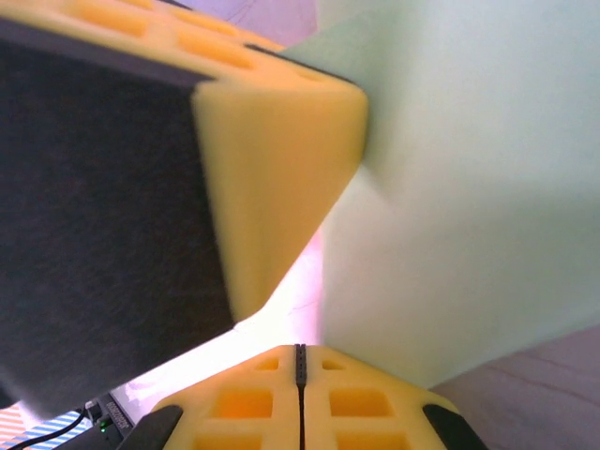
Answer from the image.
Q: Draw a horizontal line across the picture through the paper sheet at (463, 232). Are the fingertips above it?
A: No.
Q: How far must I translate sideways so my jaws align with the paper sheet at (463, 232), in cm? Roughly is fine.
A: It's 3 centimeters to the right.
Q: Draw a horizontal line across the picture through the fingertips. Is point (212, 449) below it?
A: Yes.
